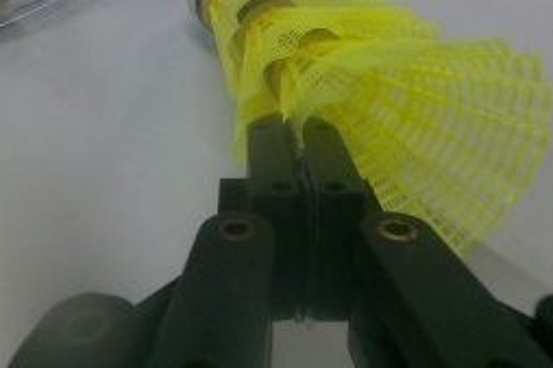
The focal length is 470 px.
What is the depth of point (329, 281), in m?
0.080
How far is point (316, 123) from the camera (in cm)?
11.5
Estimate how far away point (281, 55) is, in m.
0.130
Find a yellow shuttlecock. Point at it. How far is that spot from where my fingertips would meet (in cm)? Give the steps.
Where the fingertips would meet: at (282, 159), depth ≈ 11.2 cm
Yellow shuttlecock: at (436, 105), depth ≈ 14.5 cm
Forward = object depth - fingertip depth = 14.5 - 11.2 = 3.3 cm
Right of the fingertips ≈ 5.0 cm
Down from the fingertips ≈ -1.4 cm
Total distance = √(forward² + right² + down²) = √(3.3² + 5.0² + (-1.4)²) = 6.2 cm
